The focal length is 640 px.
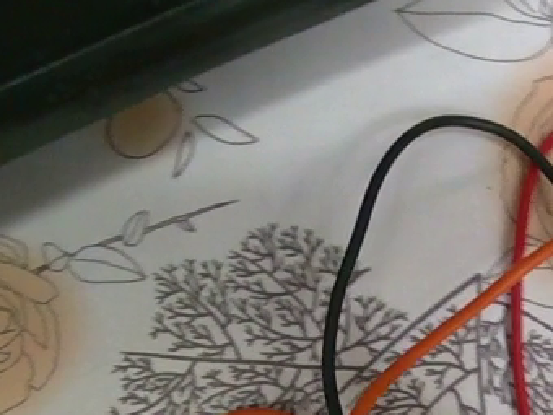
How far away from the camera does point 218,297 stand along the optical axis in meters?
0.10

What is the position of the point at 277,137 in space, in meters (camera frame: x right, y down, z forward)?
(0.000, -0.011, 0.105)

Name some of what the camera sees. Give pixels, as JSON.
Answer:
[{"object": "black cable", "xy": [355, 248]}, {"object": "red cable", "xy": [521, 378]}, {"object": "orange cable", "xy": [501, 288]}]

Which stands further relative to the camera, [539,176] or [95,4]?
[539,176]

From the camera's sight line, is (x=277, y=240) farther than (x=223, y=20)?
Yes

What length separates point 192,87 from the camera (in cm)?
10.7

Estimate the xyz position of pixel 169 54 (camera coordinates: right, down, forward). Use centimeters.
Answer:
(-1.2, -1.7, 7.4)

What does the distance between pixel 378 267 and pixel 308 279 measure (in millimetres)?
11

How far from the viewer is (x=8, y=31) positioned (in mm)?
70

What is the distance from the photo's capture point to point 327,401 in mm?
94

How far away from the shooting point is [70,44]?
0.235 feet

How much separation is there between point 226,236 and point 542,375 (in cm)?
5.5

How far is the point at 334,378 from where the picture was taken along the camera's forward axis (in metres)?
0.10

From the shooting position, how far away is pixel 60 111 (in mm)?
76

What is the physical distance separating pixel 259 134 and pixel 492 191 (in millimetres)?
39

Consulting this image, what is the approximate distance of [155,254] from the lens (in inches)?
4.05
